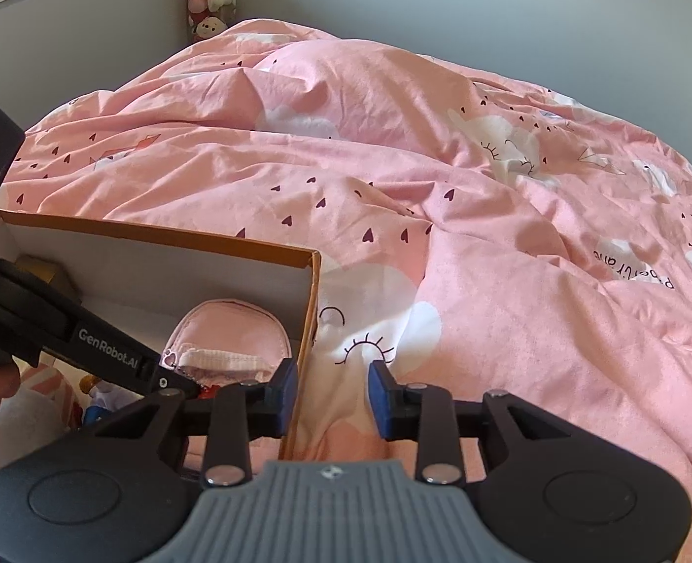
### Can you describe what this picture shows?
A black gripper is held over a bed with rumpled pink, cloud-patterned bedding, next to an open box holding a pink pouch and other small items.

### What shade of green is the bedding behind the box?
The bedding isn't green; it is pink with small dark hearts and white clouds.

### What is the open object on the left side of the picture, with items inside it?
An open box

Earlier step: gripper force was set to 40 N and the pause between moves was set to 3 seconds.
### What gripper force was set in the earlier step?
The gripper force was set to 40 N.

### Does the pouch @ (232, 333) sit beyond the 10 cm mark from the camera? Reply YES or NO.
YES

